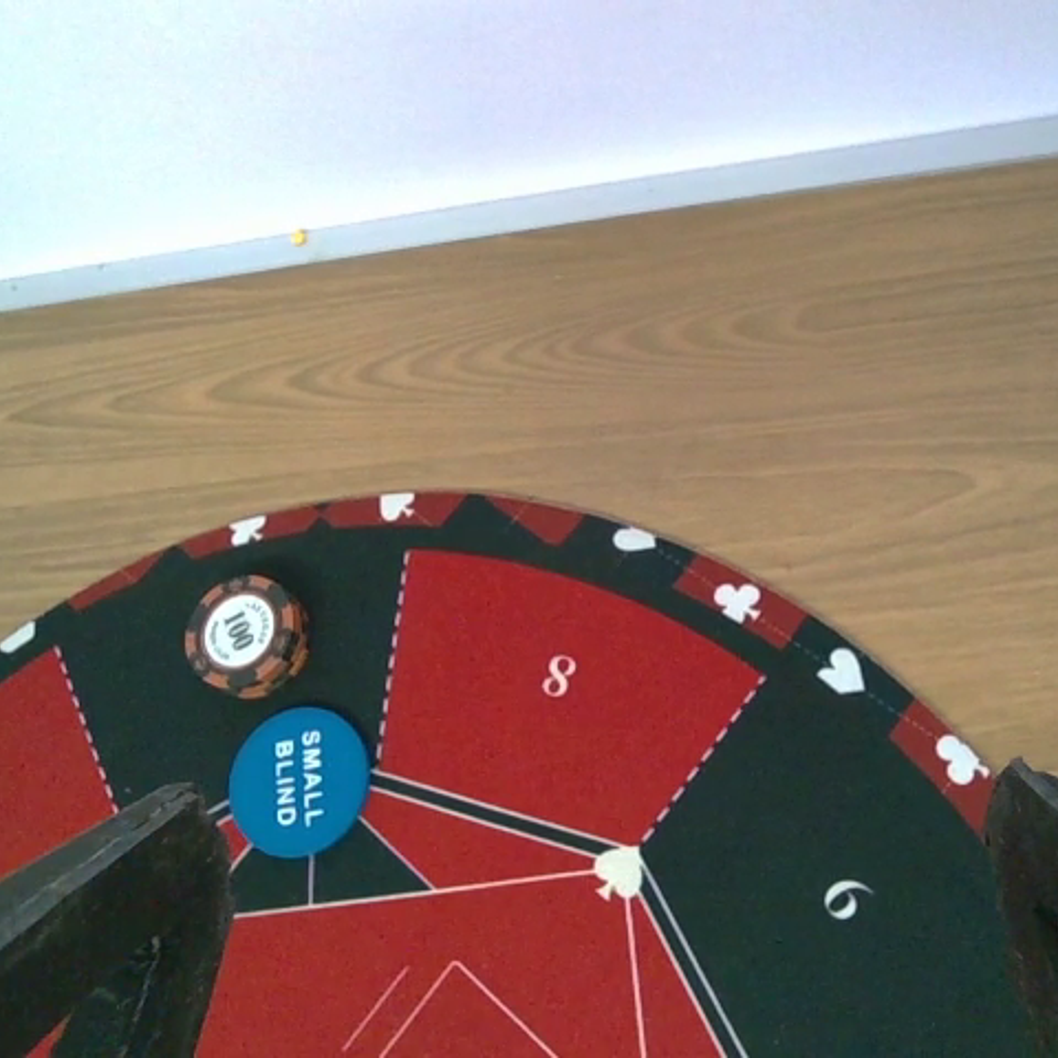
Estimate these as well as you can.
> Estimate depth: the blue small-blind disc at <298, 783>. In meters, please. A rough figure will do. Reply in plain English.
Along the camera's viewing axis, the blue small-blind disc at <298, 783> is 0.28 m out.
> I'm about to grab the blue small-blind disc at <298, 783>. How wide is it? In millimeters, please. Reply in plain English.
The span of the blue small-blind disc at <298, 783> from edge to edge is 48 mm.
